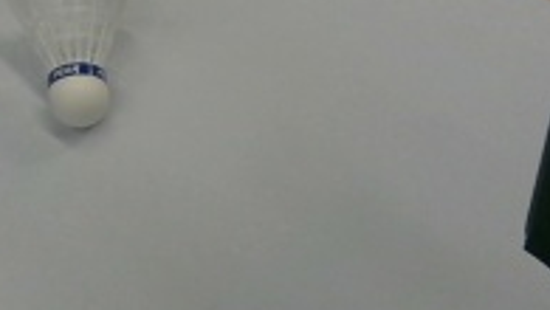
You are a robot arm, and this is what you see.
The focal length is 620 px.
The point at <57, 139> is how far from the camera? A rough figure will do. Reply in plain English.
I'd estimate 10 inches.
Depth of the point at <55, 176> from the viewer? A rough figure will do. Reply in plain English.
The camera is 10 inches from the point at <55, 176>.
how far away is the point at <57, 184> from the camera in this shot
A rough figure will do. Reply in plain English.
The depth is 9 inches.
Would you say the point at <139, 145> is behind the point at <246, 32>, depth-wise, from the camera's view? (Y/N)
N.
What distance is the point at <421, 29> from the camera at? A rough figure will do. Reply in plain English.
Looks like 13 inches.
Estimate how far from the lens the point at <46, 32> is. A rough figure will do. Reply in plain English.
10 inches from the camera.
How far is the point at <57, 184> away from the point at <421, 29>? A rough figure will do. Reply in plain English.
It's about 8 inches.
